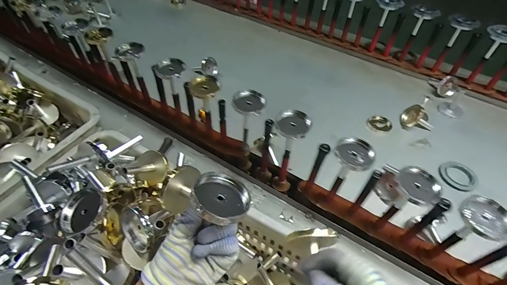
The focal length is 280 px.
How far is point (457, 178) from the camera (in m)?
0.663
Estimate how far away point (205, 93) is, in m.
0.590
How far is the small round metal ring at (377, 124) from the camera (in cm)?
77.4
